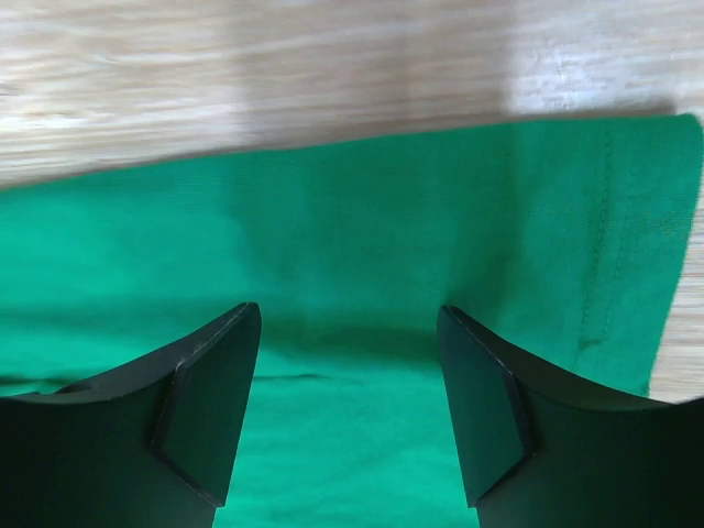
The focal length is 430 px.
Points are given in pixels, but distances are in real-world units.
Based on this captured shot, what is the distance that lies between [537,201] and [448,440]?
0.378 feet

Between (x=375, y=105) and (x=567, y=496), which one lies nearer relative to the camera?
(x=567, y=496)

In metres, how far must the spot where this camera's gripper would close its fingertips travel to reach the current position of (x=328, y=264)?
0.02

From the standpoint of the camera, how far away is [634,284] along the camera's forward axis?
14.0cm

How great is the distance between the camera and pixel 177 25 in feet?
0.42

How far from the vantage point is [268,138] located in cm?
13.9

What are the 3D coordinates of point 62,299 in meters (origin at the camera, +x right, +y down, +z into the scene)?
(-0.126, 0.016, 0.184)

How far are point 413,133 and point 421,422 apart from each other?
0.410 feet

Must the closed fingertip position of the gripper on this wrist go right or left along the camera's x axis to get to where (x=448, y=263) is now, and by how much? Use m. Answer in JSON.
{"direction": "right", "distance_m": 0.035}

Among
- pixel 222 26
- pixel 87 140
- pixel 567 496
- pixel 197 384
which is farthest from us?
pixel 87 140

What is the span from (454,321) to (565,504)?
6.4 cm

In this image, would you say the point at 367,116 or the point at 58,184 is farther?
the point at 58,184

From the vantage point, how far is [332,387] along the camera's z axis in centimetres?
18.6

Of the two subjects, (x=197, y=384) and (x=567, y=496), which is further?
(x=197, y=384)

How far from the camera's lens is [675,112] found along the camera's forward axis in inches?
4.56

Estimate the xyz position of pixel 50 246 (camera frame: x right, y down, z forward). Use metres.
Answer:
(-0.122, -0.007, 0.172)

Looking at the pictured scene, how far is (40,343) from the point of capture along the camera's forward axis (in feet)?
0.64

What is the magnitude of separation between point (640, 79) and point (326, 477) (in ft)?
0.69

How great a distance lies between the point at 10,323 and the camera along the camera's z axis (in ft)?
0.63

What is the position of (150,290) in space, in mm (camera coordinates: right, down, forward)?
(-83, 11, 176)

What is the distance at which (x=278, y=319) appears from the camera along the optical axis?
0.561 ft

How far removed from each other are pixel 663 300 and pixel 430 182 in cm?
8.7

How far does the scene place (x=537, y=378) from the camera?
0.270ft

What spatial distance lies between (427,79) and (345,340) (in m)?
0.10

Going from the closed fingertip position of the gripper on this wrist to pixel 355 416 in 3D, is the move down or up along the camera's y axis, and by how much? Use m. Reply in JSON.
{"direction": "down", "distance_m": 0.051}

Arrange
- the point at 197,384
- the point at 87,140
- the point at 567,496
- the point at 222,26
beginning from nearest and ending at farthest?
the point at 567,496 → the point at 197,384 → the point at 222,26 → the point at 87,140

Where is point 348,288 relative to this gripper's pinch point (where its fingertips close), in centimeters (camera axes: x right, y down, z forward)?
(0.1, -0.9, 1.0)
